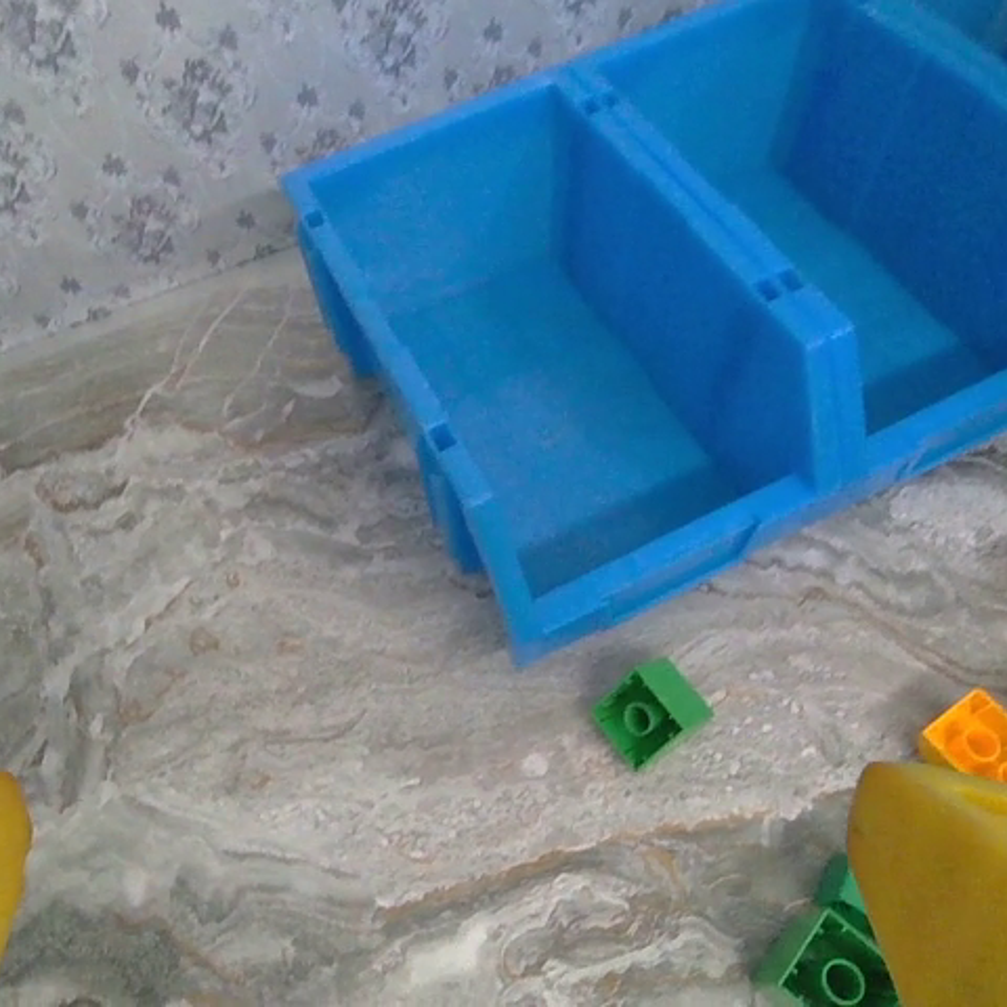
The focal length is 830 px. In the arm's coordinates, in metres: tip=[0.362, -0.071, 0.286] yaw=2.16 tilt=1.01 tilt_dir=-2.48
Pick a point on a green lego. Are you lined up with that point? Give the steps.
Green lego: pixel (655, 708)
Spot straight below the gripper: (516, 955)
Offset right in the picture ≈ 0.063 m
Offset up in the picture ≈ 0.088 m
Picture right, in the arm's axes = (cos(yaw), sin(yaw)) = (cos(2.16), sin(2.16)) = (-0.556, 0.831)
Picture up, in the arm's axes = (-sin(yaw), cos(yaw)) = (-0.831, -0.556)
Move = offset right * picture right + offset up * picture up = 0.063 * (-0.556, 0.831) + 0.088 * (-0.831, -0.556) = (-0.108, 0.003) m
Goal = tip + move = (0.362, -0.071) + (-0.108, 0.003) = (0.254, -0.068) m
Length of the move = sqrt((-0.108)^2 + 0.003^2) = 0.108 m
Lined up (within 0.02 m)? 0.108 >= 0.02, so no
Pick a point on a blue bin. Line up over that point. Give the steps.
Blue bin: pixel (684, 292)
Spot straight below the gripper: (516, 955)
Offset right in the picture ≈ 0.093 m
Offset up in the picture ≈ 0.256 m
Picture right, in the arm's axes = (cos(yaw), sin(yaw)) = (cos(2.16), sin(2.16)) = (-0.556, 0.831)
Picture up, in the arm's axes = (-sin(yaw), cos(yaw)) = (-0.831, -0.556)
Move = offset right * picture right + offset up * picture up = 0.093 * (-0.556, 0.831) + 0.256 * (-0.831, -0.556) = (-0.264, -0.065) m
Goal = tip + move = (0.362, -0.071) + (-0.264, -0.065) = (0.098, -0.136) m
Length of the move = sqrt((-0.264)^2 + (-0.065)^2) = 0.272 m
Lined up already (within 0.02 m)? 0.272 >= 0.02, so no
